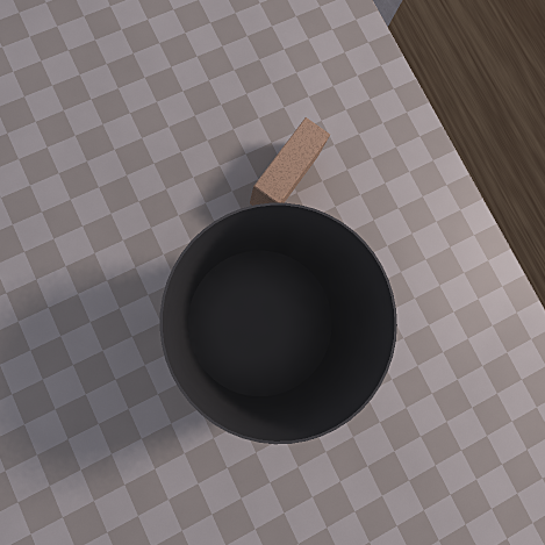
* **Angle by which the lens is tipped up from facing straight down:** 9°
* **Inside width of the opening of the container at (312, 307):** 116 mm
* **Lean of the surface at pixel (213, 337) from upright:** 90°
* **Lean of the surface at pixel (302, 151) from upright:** 90°
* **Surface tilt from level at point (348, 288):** 88°
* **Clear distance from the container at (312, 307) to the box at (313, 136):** 22 mm
